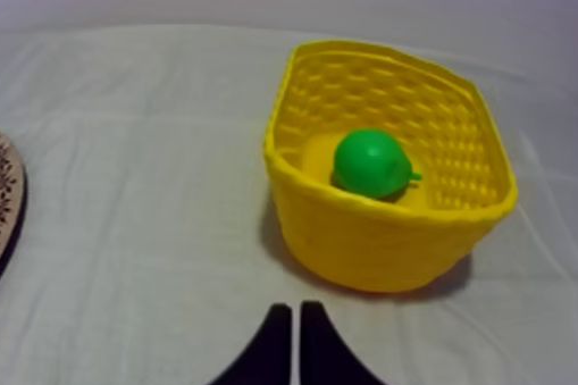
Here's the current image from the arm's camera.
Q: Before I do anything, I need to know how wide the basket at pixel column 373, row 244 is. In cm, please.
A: Something like 16.6 centimeters.
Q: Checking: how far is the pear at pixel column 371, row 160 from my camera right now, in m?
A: I'd say 0.353 meters.
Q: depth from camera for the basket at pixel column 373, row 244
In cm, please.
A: Roughly 27.4 centimeters from the viewpoint.
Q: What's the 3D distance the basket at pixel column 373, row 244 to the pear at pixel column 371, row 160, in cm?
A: It's about 10.1 centimeters.
